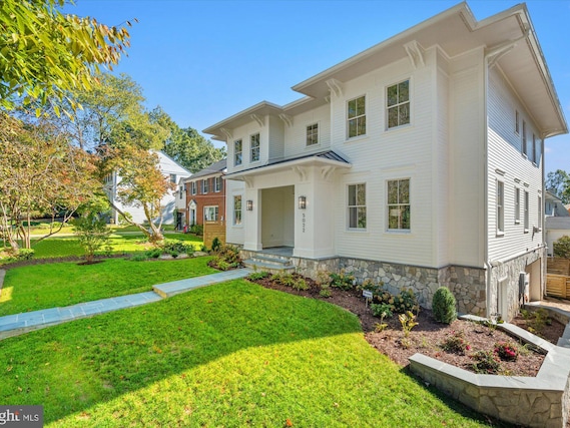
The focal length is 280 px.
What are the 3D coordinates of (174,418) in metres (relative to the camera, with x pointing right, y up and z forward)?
(-1.27, -2.37, 3.28)

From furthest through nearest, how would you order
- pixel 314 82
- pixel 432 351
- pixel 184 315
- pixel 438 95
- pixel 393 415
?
1. pixel 314 82
2. pixel 438 95
3. pixel 184 315
4. pixel 432 351
5. pixel 393 415

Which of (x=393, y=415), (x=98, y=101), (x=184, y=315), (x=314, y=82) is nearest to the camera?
(x=393, y=415)

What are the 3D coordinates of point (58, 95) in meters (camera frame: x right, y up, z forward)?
(-2.37, 1.24, 3.01)

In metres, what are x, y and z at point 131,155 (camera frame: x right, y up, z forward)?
(-10.77, 4.10, 20.04)

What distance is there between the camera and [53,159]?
12357mm

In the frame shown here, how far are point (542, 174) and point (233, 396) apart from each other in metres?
17.2

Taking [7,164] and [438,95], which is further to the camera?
[7,164]

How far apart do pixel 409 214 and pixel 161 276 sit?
831cm

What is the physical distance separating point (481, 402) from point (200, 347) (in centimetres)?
434

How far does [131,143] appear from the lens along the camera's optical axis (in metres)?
25.3

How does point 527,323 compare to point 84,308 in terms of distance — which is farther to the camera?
point 527,323

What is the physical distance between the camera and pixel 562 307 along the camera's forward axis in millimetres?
11268

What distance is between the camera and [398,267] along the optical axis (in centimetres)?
793

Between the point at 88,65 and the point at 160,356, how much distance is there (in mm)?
4244

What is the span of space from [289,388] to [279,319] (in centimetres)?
212

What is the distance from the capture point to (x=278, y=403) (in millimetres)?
3550

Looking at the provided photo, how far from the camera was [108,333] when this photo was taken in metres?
5.42

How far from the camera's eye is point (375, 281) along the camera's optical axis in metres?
8.41

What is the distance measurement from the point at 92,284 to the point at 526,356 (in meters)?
11.1

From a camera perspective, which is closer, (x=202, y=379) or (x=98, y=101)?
(x=202, y=379)

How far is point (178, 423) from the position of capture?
3.22 m

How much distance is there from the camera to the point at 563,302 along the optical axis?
1212 cm
